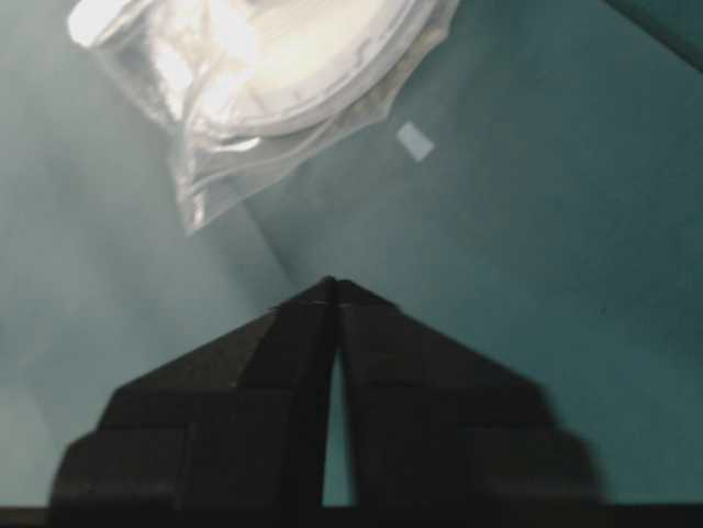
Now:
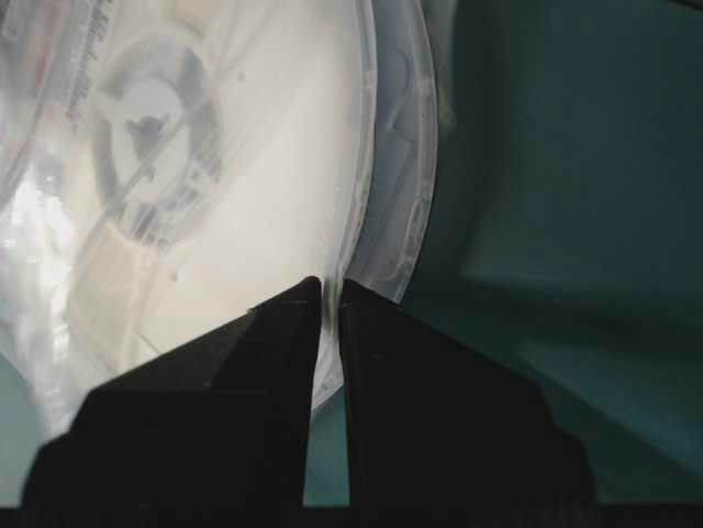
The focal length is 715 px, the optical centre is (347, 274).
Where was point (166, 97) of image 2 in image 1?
out of view
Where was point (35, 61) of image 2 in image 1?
out of view
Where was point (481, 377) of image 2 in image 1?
on the gripper
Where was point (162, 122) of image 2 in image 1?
out of view
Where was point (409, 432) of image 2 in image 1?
on the gripper
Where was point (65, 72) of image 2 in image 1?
out of view
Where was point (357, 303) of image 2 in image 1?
on the gripper
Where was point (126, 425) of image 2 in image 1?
on the gripper
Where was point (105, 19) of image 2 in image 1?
out of view
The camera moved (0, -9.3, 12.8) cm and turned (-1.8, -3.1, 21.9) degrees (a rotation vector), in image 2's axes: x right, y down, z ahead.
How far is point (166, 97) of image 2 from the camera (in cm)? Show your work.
Match in image 1: out of view, so can't triangulate
Estimated depth ≈ 20.3 cm
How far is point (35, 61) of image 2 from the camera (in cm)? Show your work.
Match in image 1: out of view, so can't triangulate
Estimated depth ≈ 23.5 cm
